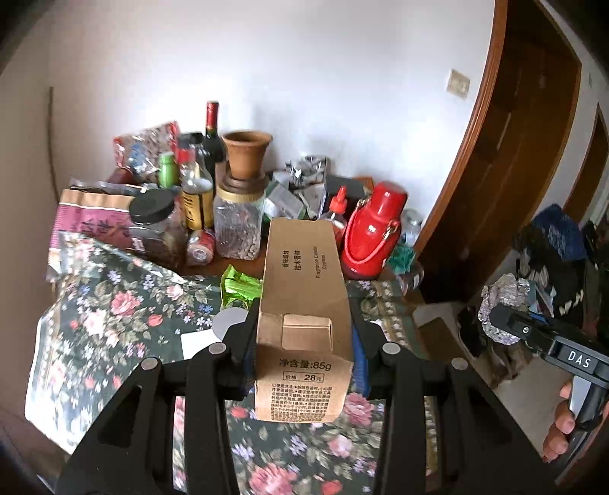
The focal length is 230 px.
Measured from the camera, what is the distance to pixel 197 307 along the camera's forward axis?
0.37m

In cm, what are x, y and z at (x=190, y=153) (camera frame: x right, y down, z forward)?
(-22.9, -18.3, 40.1)

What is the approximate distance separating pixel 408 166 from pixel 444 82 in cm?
33.3

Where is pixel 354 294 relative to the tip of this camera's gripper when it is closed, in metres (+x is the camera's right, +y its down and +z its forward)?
(0.097, 0.060, 0.314)

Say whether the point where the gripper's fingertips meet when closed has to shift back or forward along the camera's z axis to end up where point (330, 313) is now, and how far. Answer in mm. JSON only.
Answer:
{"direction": "back", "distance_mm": 32}

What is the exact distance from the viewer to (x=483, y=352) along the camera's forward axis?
110.8 cm

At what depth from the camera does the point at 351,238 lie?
45.9cm

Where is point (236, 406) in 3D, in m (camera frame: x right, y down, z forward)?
(-0.095, 0.224, 0.259)

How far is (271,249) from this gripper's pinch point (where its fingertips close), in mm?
37

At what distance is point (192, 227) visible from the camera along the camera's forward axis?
477 mm

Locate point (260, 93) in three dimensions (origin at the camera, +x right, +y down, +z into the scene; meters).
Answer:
(-0.117, -0.407, 0.524)

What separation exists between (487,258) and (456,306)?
0.42 meters

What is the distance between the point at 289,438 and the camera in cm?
23.6

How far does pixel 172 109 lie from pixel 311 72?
40.0 centimetres

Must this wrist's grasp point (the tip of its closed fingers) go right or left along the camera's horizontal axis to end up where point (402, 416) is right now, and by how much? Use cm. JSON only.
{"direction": "right", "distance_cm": 2.6}

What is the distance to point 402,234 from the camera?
0.82 metres

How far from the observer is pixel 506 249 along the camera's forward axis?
3.613 ft

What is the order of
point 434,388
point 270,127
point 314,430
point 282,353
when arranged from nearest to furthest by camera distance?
point 434,388 < point 282,353 < point 314,430 < point 270,127

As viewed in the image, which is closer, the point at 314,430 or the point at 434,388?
the point at 434,388

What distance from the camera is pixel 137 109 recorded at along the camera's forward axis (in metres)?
0.47

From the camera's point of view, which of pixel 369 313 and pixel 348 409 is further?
pixel 369 313

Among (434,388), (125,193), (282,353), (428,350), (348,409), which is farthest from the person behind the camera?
(428,350)

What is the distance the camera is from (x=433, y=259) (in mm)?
1761

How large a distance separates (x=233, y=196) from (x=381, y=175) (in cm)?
53.7

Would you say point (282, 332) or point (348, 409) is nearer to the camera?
point (282, 332)

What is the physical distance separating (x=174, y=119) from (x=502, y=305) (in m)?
0.78

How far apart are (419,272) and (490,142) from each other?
1169 mm
